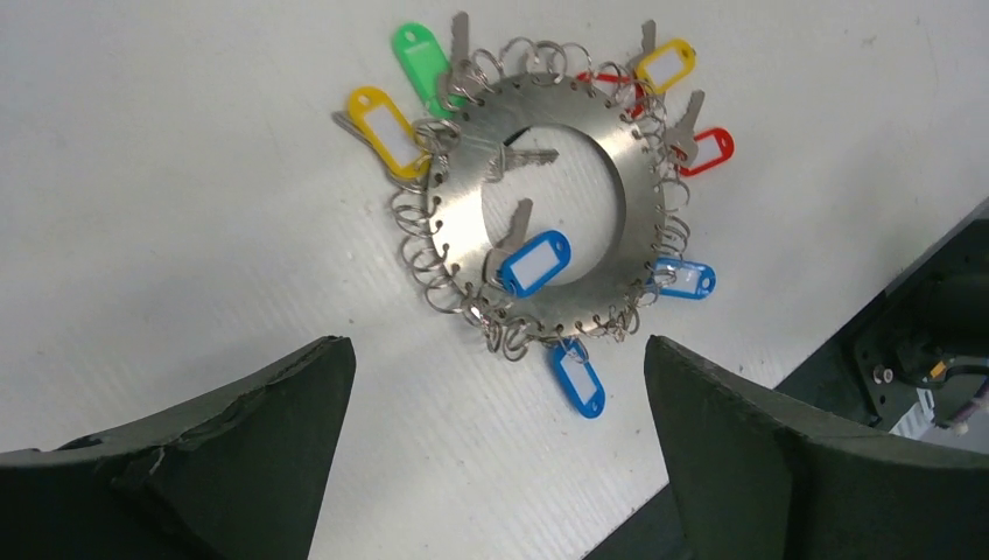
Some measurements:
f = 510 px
1. Cutting the photo along a vertical line between the blue tag near (695,282) and the blue-tagged key near (540,259), which half, left or right, would the blue-tagged key near (540,259) end up in?
left
2. Which way in the image should the green tag near (416,49) be dragged so it ends up nearer the blue tag near (695,282), left or right?
right
3. For someone facing the camera, would it be right to tell them the yellow tag near (372,110) is on their left compared to the blue-tagged key near (540,259)?
no
